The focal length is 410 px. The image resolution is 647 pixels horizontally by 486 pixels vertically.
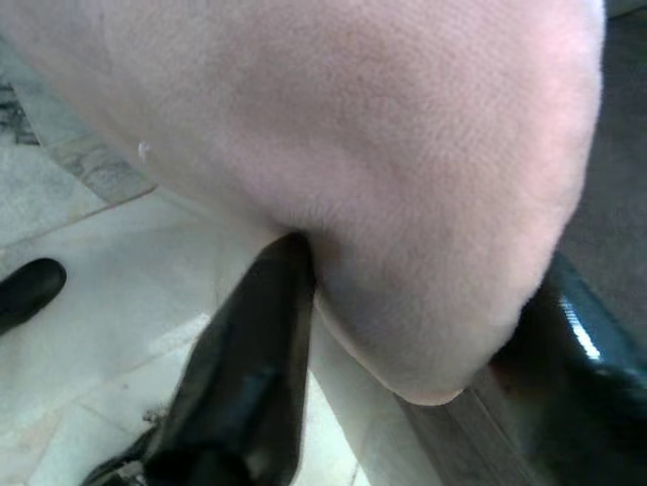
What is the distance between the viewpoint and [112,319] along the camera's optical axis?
612mm

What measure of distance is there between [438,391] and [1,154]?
2.593 ft

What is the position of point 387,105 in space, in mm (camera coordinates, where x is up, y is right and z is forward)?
(19, 9, 59)

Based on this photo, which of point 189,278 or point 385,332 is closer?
point 385,332

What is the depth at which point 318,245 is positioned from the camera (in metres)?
0.077

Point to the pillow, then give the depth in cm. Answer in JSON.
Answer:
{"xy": [354, 152], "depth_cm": 6.6}

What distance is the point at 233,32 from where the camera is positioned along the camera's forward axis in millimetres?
63

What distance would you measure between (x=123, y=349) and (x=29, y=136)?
38.2 centimetres

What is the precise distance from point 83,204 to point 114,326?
203 mm

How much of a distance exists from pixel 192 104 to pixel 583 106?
64 millimetres

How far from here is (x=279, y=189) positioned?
0.076m

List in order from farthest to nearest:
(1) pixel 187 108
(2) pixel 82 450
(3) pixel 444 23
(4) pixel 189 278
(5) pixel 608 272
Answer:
(4) pixel 189 278 > (2) pixel 82 450 > (5) pixel 608 272 > (1) pixel 187 108 > (3) pixel 444 23

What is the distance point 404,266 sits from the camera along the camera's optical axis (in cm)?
6.6

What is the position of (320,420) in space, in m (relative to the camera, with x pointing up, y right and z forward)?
(-0.296, -0.005, 0.663)

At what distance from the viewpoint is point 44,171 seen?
651mm

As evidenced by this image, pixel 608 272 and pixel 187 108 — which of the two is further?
pixel 608 272

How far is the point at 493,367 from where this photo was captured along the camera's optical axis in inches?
2.73

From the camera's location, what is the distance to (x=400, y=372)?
0.076 m
